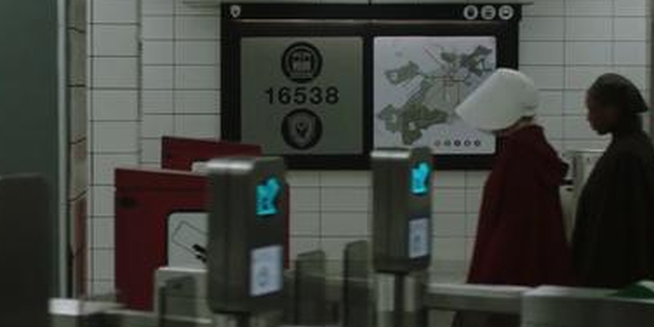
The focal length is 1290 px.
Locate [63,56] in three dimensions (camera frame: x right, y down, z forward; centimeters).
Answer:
(-88, -36, 425)

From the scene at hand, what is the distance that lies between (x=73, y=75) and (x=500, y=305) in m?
2.00

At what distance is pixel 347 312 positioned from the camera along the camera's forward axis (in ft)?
11.7

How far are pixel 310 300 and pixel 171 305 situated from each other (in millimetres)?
906

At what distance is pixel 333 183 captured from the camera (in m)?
10.6

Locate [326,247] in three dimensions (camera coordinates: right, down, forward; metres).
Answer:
(-0.01, 0.68, 10.49)

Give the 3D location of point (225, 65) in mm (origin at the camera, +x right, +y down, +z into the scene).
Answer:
(-826, -798, 10490)

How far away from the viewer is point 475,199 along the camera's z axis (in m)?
10.7

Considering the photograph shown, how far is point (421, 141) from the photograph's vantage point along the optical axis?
35.2 feet

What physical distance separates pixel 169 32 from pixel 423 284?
7716 millimetres

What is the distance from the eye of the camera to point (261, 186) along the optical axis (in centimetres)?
190

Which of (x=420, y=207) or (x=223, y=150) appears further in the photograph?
(x=223, y=150)

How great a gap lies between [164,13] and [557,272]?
6.64 m

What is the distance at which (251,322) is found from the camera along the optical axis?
2.01 meters

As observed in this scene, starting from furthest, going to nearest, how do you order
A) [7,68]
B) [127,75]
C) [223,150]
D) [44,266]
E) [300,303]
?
[127,75]
[223,150]
[7,68]
[300,303]
[44,266]

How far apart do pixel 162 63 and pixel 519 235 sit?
654 cm

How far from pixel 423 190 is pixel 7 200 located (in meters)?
1.63

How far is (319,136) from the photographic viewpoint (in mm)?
10592

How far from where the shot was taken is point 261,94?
10.6m

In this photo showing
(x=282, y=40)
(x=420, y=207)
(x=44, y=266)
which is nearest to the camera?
(x=44, y=266)

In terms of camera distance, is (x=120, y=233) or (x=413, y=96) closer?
(x=120, y=233)

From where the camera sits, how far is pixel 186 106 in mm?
10600

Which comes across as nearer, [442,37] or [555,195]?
[555,195]
